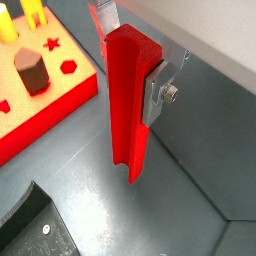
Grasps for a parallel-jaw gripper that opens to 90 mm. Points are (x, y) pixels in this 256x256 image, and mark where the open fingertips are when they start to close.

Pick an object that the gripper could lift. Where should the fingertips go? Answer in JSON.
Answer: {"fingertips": [[16, 85], [52, 67]]}

